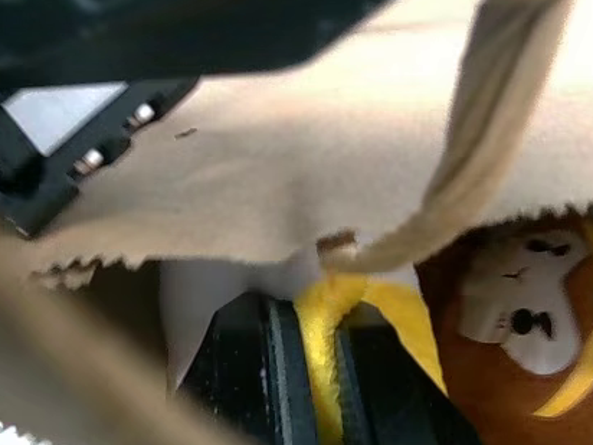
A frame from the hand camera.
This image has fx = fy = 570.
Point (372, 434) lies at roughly 0.066 meters from the camera.
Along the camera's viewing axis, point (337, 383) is 0.074 meters out.
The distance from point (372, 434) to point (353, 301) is 0.023 meters.
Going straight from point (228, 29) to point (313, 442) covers 0.047 meters.
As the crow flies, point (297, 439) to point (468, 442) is 0.020 meters.
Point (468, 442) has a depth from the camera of 0.067 meters.
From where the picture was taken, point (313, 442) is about 0.066 meters away.
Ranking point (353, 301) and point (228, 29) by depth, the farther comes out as point (353, 301).
